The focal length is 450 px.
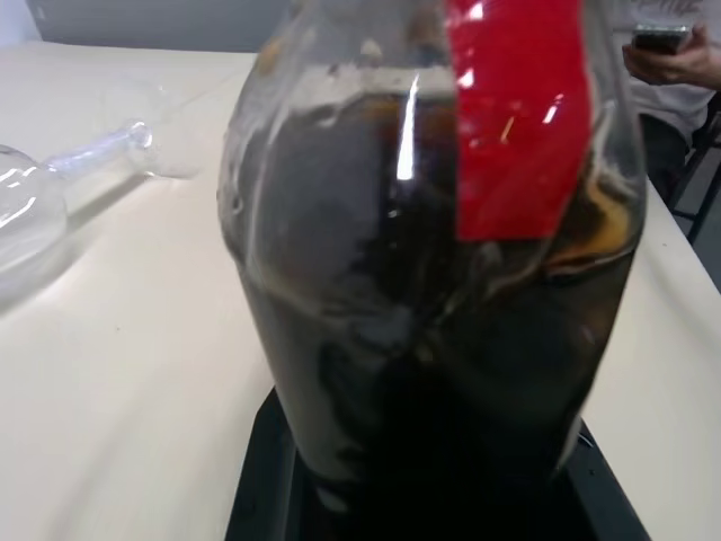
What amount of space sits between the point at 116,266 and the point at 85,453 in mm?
115

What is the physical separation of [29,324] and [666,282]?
32.0cm

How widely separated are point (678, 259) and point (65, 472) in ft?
0.997

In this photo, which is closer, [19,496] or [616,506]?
[616,506]

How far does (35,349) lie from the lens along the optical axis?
198 mm

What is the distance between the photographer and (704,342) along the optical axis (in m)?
0.201

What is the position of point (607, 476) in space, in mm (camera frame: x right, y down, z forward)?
(36, 30, 64)

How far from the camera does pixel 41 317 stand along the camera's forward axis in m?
0.213

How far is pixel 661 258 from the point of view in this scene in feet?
0.809

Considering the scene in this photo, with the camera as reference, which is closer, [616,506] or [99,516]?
[616,506]

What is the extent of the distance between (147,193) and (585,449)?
12.17 inches

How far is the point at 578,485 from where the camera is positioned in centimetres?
6.3

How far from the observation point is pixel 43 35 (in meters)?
0.758

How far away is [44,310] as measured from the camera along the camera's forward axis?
0.216m

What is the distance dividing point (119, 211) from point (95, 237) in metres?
0.029

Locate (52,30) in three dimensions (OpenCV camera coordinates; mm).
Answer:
(-526, -413, 753)

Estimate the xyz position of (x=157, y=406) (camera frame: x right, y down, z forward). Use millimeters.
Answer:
(-80, 53, 174)

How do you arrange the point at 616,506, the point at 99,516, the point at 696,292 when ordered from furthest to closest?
the point at 696,292
the point at 99,516
the point at 616,506

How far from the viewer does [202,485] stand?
0.150 metres

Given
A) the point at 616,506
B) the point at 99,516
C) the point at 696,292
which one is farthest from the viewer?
the point at 696,292

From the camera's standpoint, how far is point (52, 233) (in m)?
0.227

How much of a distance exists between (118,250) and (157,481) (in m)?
0.151
